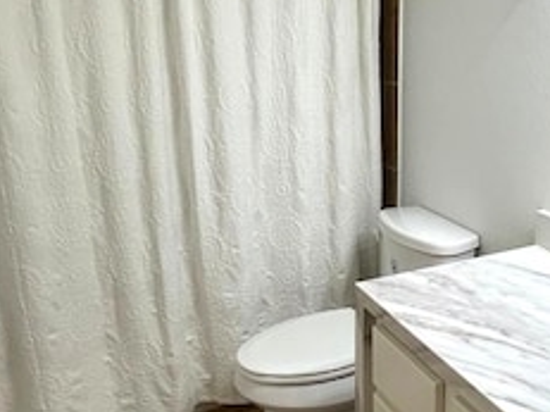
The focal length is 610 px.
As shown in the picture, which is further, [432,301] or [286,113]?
[286,113]

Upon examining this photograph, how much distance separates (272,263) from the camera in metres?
2.18

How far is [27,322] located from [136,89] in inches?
29.7

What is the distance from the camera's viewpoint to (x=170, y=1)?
1.87m

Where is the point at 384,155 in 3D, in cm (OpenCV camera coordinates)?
(43, -19, 226)

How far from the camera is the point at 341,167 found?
2137 millimetres

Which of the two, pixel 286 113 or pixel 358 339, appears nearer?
pixel 358 339

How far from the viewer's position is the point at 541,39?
1.40 metres

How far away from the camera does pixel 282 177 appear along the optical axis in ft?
6.90

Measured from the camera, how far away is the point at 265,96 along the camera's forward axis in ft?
6.56

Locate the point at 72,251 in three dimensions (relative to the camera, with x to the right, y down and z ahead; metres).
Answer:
(-0.57, 0.13, 1.96)

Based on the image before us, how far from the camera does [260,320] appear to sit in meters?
2.22

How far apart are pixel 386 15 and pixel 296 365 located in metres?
1.22

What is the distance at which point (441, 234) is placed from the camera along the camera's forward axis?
178cm

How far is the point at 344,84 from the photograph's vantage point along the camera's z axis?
6.76 feet

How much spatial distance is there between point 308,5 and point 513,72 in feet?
2.43

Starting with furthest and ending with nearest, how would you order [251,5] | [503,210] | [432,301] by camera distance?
[251,5] > [503,210] > [432,301]

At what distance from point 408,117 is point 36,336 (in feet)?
4.42

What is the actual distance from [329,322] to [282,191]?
1.59 ft

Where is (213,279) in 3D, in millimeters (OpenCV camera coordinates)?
(-180, 242, 2114)

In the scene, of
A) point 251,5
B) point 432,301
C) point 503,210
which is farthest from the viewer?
point 251,5

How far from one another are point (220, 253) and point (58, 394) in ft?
2.06

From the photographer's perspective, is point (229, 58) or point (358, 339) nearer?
point (358, 339)
